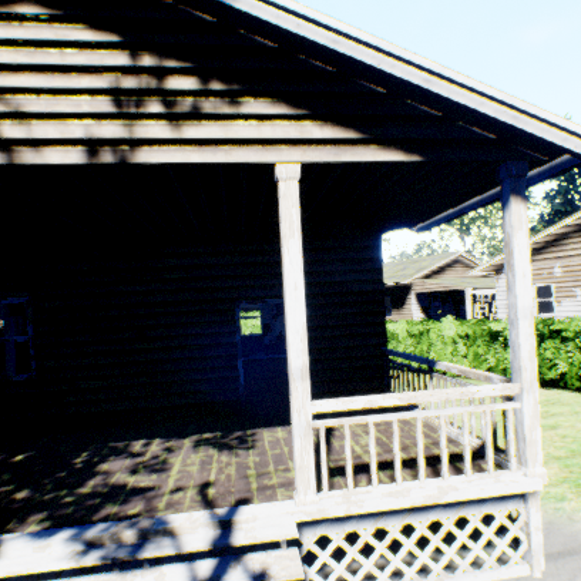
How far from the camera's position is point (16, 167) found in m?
4.35

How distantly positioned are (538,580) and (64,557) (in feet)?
15.5

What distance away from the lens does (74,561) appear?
3.89 metres

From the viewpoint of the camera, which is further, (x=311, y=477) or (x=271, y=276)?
(x=271, y=276)

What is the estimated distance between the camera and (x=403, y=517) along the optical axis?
4.67 metres

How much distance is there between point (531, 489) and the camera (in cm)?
465

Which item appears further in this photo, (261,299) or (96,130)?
(261,299)

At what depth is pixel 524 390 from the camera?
4812 millimetres

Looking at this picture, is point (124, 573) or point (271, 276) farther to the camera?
point (271, 276)

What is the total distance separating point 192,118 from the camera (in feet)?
14.9

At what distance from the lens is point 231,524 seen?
14.1 ft

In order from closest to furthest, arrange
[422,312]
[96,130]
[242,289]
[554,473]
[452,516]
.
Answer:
[96,130] → [452,516] → [554,473] → [242,289] → [422,312]

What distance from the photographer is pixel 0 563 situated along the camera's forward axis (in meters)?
3.96

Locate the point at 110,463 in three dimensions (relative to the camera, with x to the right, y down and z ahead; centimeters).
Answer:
(-254, 246, 648)

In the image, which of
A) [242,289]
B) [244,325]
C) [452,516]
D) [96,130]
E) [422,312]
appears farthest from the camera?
[422,312]

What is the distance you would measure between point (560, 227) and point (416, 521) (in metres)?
20.2

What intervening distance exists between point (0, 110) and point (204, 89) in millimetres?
1858

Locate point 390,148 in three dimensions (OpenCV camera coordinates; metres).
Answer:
(1.05, -1.47, 4.76)

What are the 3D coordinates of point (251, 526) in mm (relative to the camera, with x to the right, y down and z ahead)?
(-367, 2256, 4301)

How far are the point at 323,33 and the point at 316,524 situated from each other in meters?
4.73

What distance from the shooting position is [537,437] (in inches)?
189

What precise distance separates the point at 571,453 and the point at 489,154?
21.5 feet

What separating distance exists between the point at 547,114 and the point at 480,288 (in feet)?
86.6
